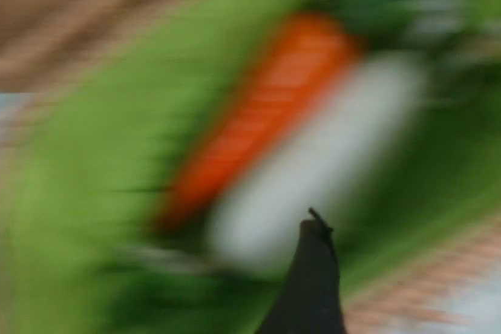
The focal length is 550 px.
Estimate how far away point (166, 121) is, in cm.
27.8
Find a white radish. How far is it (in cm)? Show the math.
Location: (310, 174)
Edges: (228, 265), (426, 69)
Size in pixels = sqrt((426 - 228)^2 + (265 - 69)^2) = 279 px
Real size ≈ 13.7 cm
Depth = focal length * real size / size in pixels = 550 * 13.7 / 279 = 27.0 cm
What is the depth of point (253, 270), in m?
0.266
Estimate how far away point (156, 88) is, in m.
0.261
